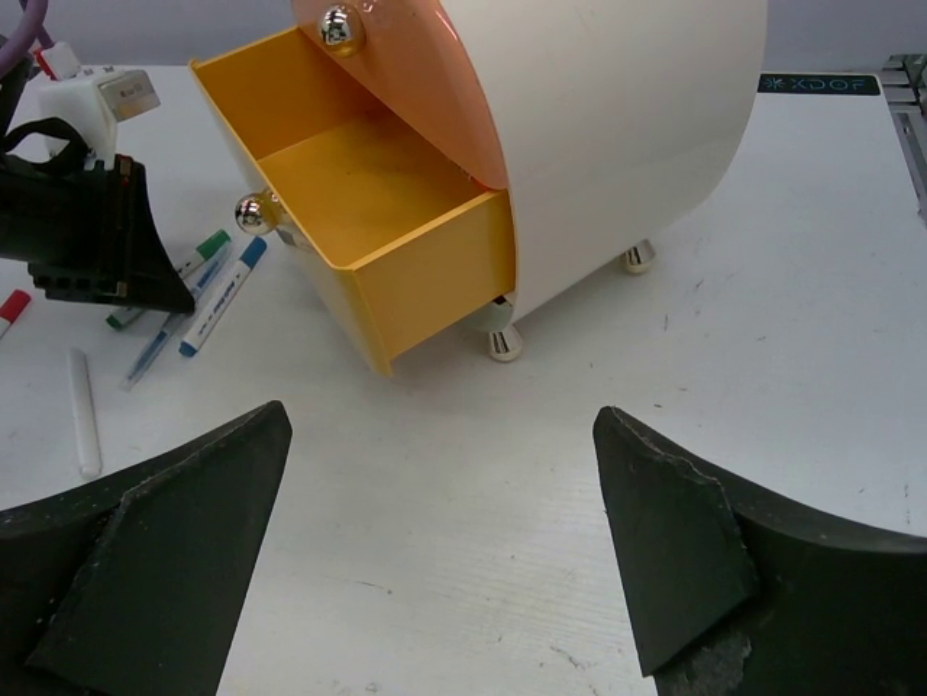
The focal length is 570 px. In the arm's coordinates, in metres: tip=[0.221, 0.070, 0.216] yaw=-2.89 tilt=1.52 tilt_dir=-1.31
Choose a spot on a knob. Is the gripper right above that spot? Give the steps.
Knob: at (338, 25)
Where the gripper would land: (500, 604)
Gap right in the image ≈ -0.052 m
Gap up in the image ≈ 0.203 m
Image right, in the arm's axes = (cos(yaw), sin(yaw)) = (cos(-2.89), sin(-2.89)) = (-0.969, -0.249)
Image up, in the arm's axes = (-sin(yaw), cos(yaw)) = (0.249, -0.969)
Move = gap right × image right + gap up × image up = -0.052 × (-0.969, -0.249) + 0.203 × (0.249, -0.969) = (0.101, -0.184) m
New position = tip + move = (0.221, 0.070) + (0.101, -0.184) = (0.322, -0.114) m
Length of the move = √(0.101² + (-0.184)²) = 0.210 m
Lined up (within 0.02 m)? 0.210 ≥ 0.02, so no
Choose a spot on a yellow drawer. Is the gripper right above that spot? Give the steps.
Yellow drawer: at (362, 190)
Where the gripper would land: (500, 604)
Gap right in the image ≈ -0.074 m
Gap up in the image ≈ 0.231 m
Image right, in the arm's axes = (cos(yaw), sin(yaw)) = (cos(-2.89), sin(-2.89)) = (-0.969, -0.249)
Image up, in the arm's axes = (-sin(yaw), cos(yaw)) = (0.249, -0.969)
Move = gap right × image right + gap up × image up = -0.074 × (-0.969, -0.249) + 0.231 × (0.249, -0.969) = (0.129, -0.205) m
New position = tip + move = (0.221, 0.070) + (0.129, -0.205) = (0.350, -0.135) m
Length of the move = √(0.129² + (-0.205)²) = 0.242 m
Lined up (within 0.02 m)? 0.242 ≥ 0.02, so no
